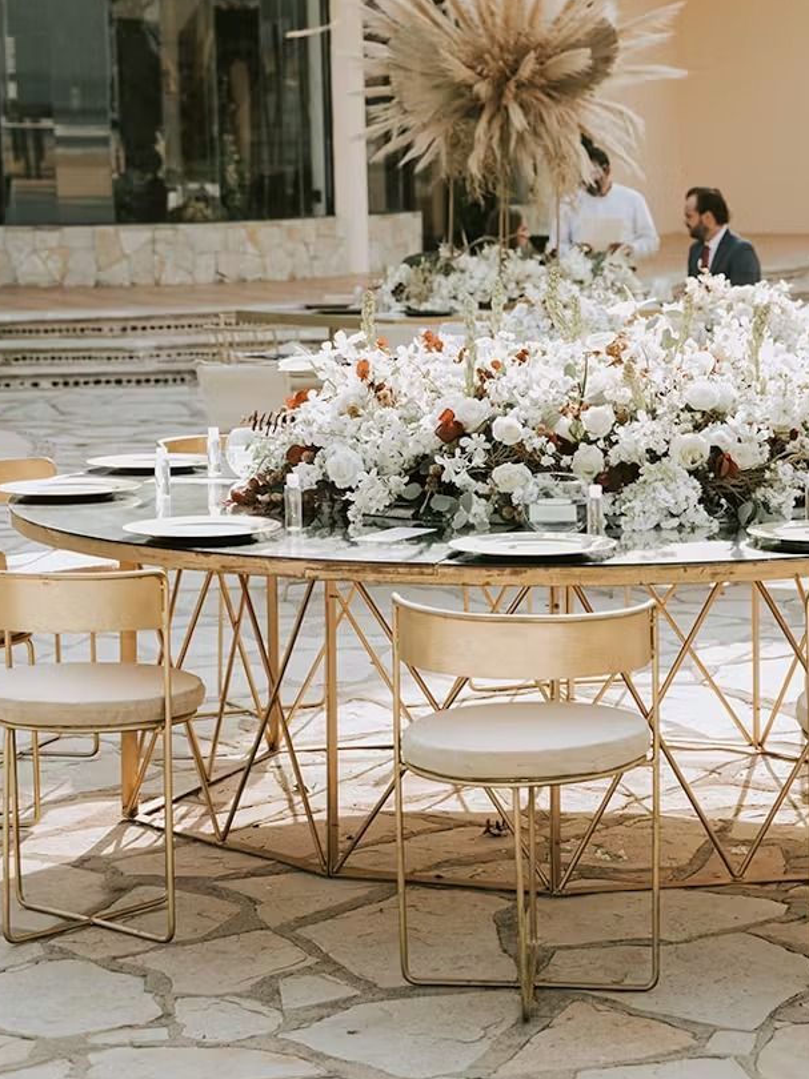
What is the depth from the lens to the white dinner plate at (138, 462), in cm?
581.2
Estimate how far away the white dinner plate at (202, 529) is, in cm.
469.1
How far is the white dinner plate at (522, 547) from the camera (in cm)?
443.4
